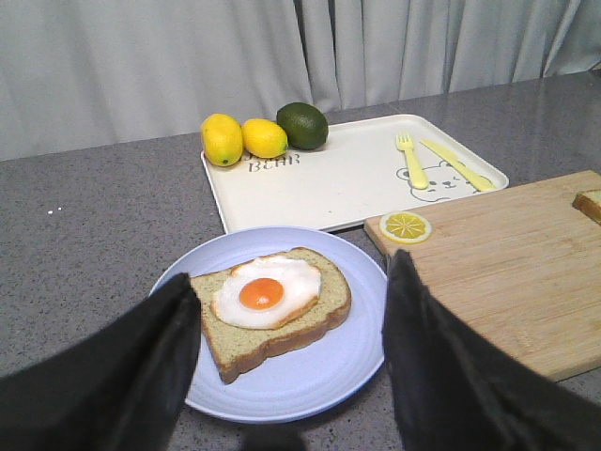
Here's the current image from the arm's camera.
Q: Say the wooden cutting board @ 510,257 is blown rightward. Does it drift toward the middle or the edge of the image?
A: the edge
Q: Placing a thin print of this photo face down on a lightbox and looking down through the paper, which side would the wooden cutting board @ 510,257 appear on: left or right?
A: left
